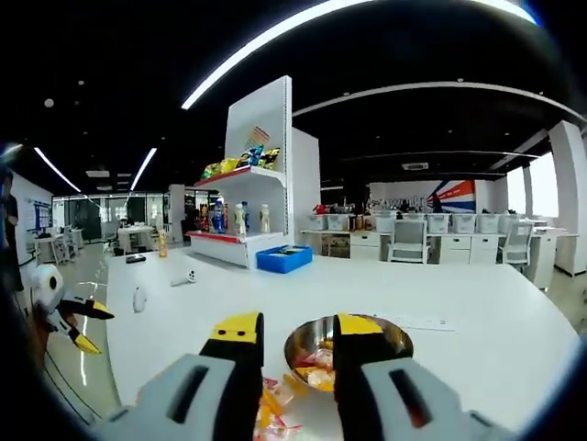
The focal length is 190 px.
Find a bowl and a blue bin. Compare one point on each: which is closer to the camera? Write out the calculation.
Bowl: pixel (306, 341), depth ≈ 29.6 cm
Blue bin: pixel (282, 258), depth ≈ 89.5 cm
Depths: 29.6 < 89.5
Answer: bowl
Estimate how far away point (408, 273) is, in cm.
77.0
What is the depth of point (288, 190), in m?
1.214
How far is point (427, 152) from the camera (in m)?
3.989
